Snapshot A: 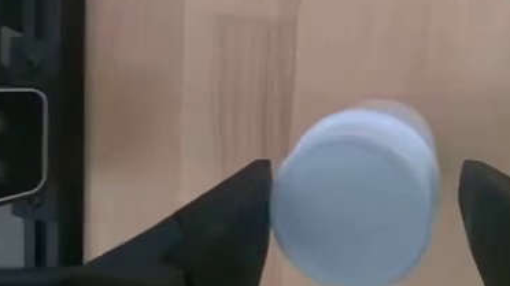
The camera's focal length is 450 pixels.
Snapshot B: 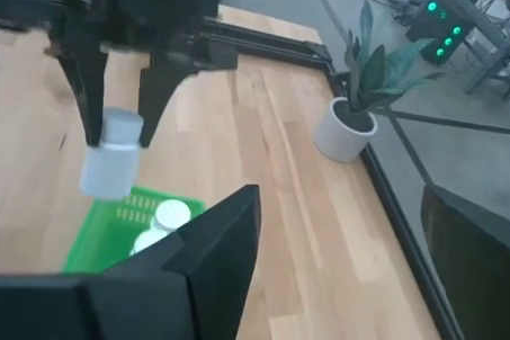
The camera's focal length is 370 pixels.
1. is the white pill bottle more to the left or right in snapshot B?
Left.
